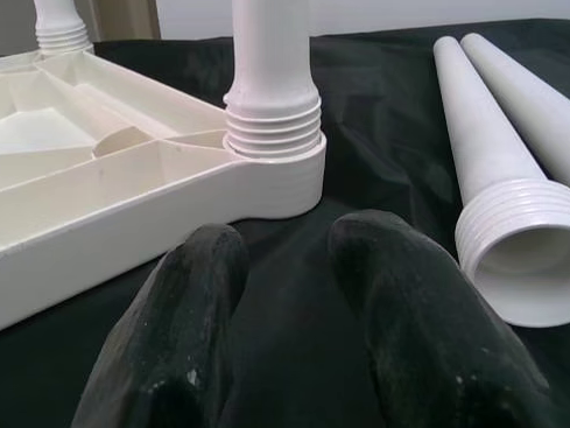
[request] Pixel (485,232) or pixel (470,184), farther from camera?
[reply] Pixel (470,184)
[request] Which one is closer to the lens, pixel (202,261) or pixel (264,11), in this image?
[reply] Pixel (202,261)
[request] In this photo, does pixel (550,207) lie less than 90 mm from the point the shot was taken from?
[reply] No
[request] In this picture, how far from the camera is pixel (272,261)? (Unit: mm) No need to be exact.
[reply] 199 mm
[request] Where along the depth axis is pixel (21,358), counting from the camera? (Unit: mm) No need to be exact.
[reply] 156 mm
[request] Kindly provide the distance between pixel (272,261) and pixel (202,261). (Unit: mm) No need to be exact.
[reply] 125 mm
